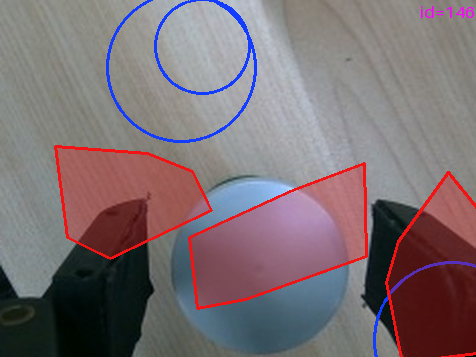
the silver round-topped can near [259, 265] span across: 4cm
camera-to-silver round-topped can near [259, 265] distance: 10cm
